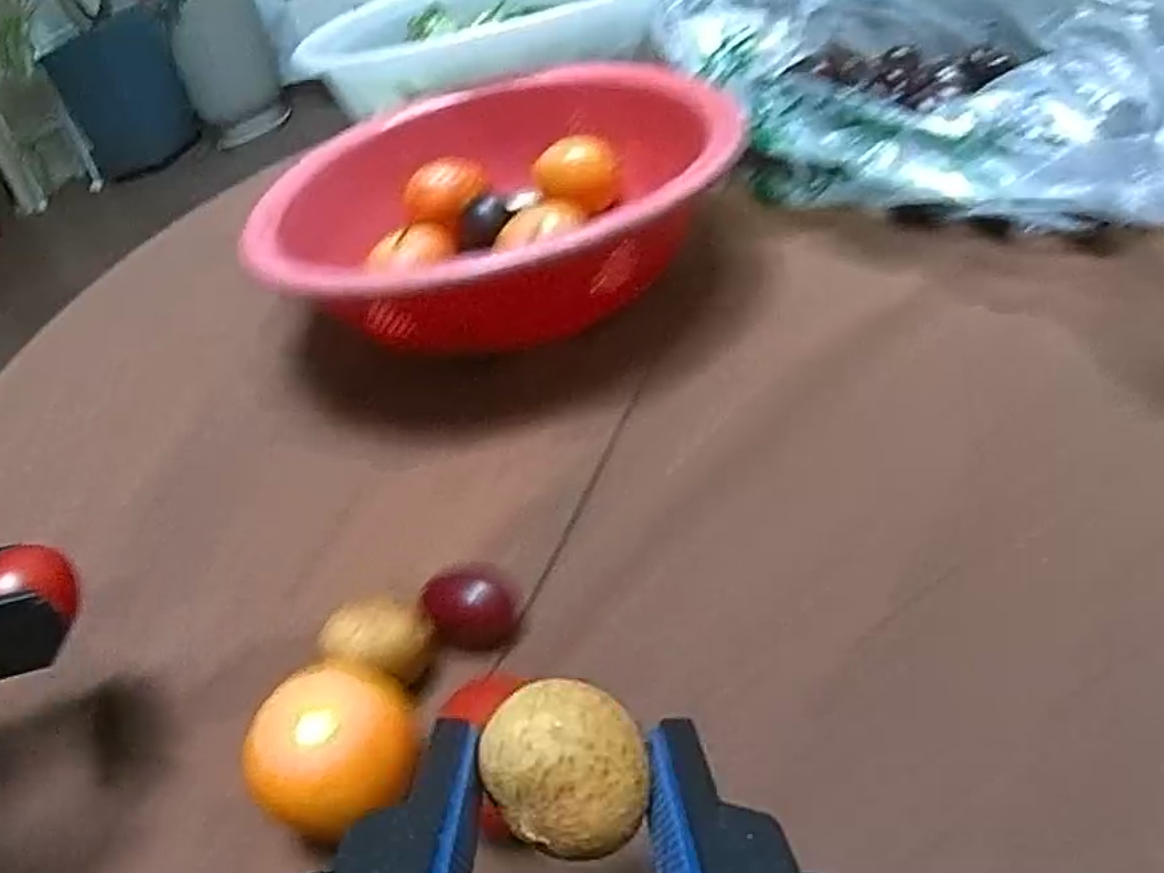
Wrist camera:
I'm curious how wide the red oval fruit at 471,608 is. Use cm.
Around 2.1 centimeters

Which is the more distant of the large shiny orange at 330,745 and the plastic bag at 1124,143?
The plastic bag

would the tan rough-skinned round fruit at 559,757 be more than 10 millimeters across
Yes

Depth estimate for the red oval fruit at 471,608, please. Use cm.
Around 19.8 centimeters

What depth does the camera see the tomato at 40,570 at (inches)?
Around 6.8 inches

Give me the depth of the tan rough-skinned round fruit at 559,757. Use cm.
Around 11.1 centimeters

